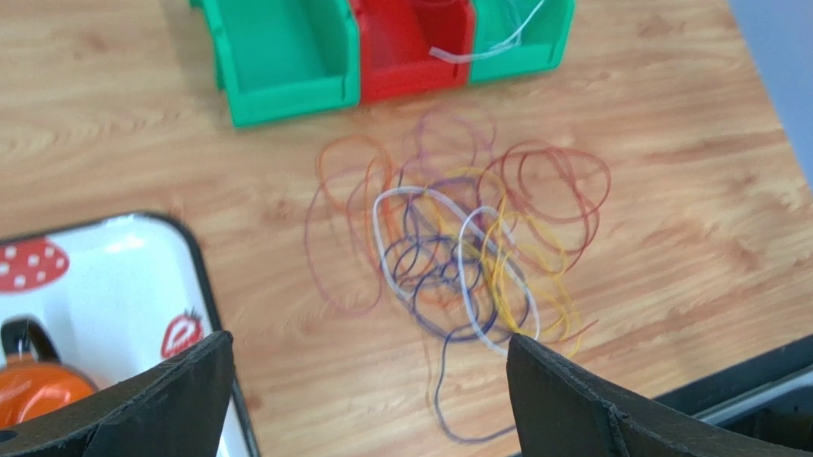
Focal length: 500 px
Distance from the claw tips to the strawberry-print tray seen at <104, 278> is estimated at 331 millimetres.
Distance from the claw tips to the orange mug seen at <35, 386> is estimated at 265 millimetres.
